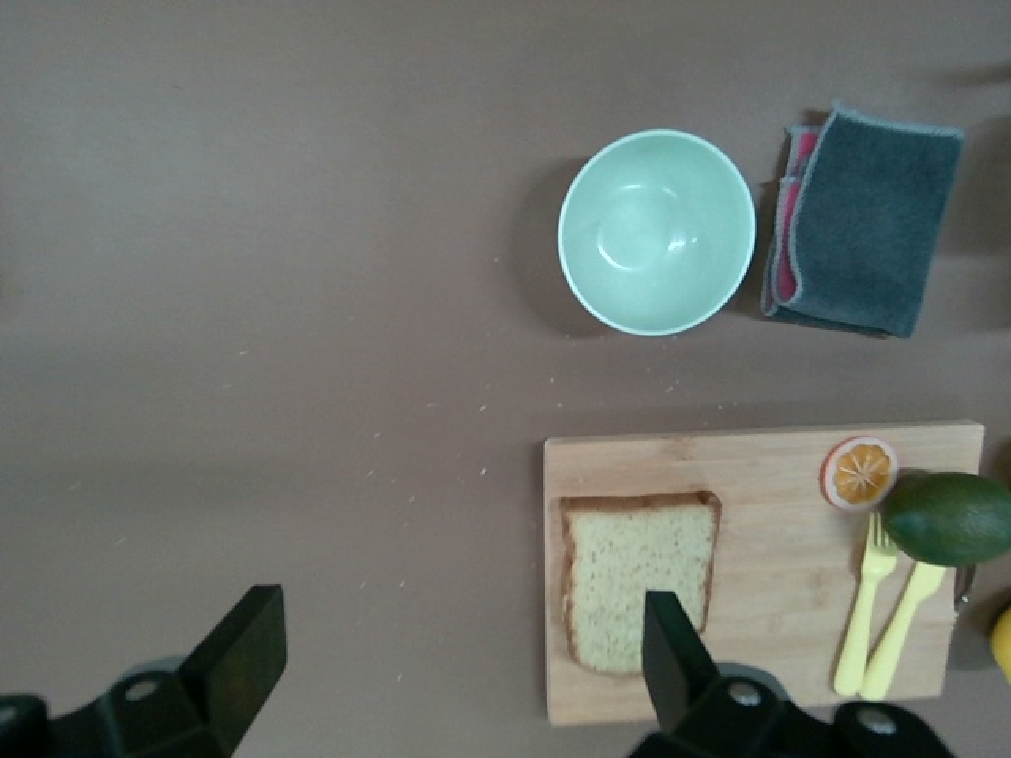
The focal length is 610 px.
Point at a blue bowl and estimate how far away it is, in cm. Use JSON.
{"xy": [657, 212], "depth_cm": 39.7}
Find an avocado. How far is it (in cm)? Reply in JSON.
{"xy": [950, 520], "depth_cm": 39.8}
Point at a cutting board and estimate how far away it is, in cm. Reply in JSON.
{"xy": [787, 548], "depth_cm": 46.3}
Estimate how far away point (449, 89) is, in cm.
38.9
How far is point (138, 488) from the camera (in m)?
0.434
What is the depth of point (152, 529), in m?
0.441
